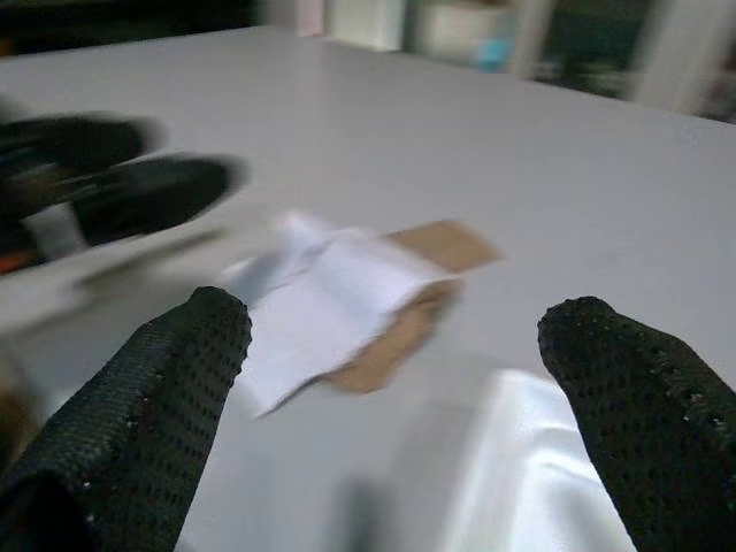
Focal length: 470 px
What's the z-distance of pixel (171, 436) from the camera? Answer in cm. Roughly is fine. Maybe 7cm.
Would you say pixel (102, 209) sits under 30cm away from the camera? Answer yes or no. Yes
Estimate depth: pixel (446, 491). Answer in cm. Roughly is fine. Looks like 17cm.
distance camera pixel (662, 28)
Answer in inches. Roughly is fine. 34in.
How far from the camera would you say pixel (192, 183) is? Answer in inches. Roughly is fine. Looks like 8in.
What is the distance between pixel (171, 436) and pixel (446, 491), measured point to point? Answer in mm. About 128mm apart.
